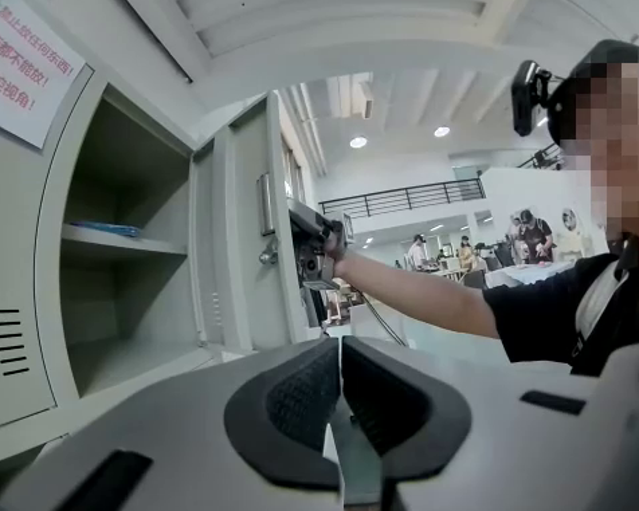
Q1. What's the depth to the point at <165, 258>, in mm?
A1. roughly 444 millimeters

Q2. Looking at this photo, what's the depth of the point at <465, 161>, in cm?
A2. roughly 573 centimeters

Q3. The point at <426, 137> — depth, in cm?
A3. roughly 520 centimeters

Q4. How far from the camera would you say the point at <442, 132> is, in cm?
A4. roughly 493 centimeters

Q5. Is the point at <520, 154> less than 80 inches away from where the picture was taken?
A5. no

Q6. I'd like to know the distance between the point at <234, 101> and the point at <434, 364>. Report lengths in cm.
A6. roughly 155 centimeters

